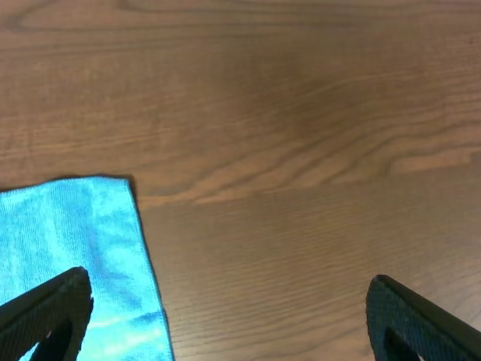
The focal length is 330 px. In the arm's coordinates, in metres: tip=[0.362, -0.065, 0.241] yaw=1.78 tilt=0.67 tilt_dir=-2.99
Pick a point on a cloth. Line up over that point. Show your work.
Cloth: at (28, 232)
Going straight down, the gripper lands at: (218, 270)
Gap right in the image ≈ -0.197 m
Gap up in the image ≈ 0.037 m
Image right, in the arm's axes = (cos(yaw), sin(yaw)) = (cos(1.78), sin(1.78)) = (-0.208, 0.978)
Image up, in the arm's axes = (-sin(yaw), cos(yaw)) = (-0.978, -0.208)
Move = gap right * image right + gap up * image up = -0.197 * (-0.208, 0.978) + 0.037 * (-0.978, -0.208) = (0.005, -0.200) m
Target = tip + move = (0.362, -0.065) + (0.005, -0.200) = (0.367, -0.265) m
Length of the move = sqrt(0.005^2 + (-0.200)^2) = 0.200 m
Lined up already (within 0.02 m)? 0.200 >= 0.02, so no
